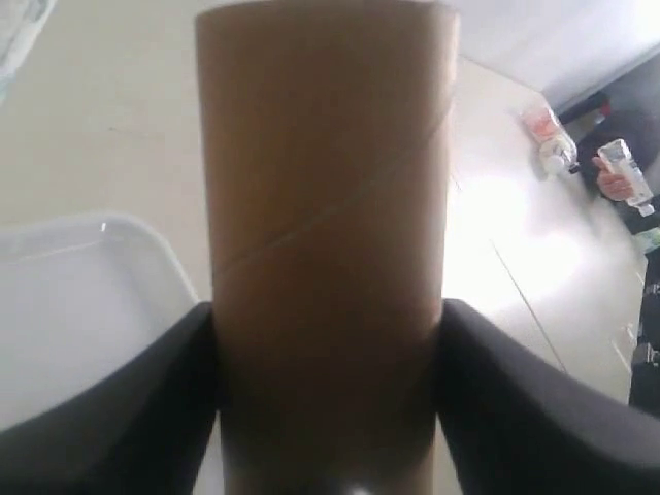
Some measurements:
Question: how far the spot at [178, 298] from the spot at [427, 229]
Answer in mm.
Answer: The estimated distance from the spot at [427, 229] to the spot at [178, 298] is 201 mm.

Question: how far the spot at [147, 50] from the spot at [199, 177]
Answer in mm.
Answer: The estimated distance from the spot at [199, 177] to the spot at [147, 50] is 101 mm.

Question: how far the spot at [589, 106] from the spot at [382, 392]
Answer in mm.
Answer: The estimated distance from the spot at [382, 392] to the spot at [589, 106] is 2789 mm.

Question: Is the distance from the camera to the spot at [589, 106] greater than the distance to the spot at [147, 50]?
Answer: yes

Question: What's the distance from my viewpoint to the spot at [199, 177] (mm)?
Answer: The distance from the camera to the spot at [199, 177] is 321 mm.

Question: Does the spot at [178, 298] sit beyond the 200 mm mark from the camera?
Answer: yes

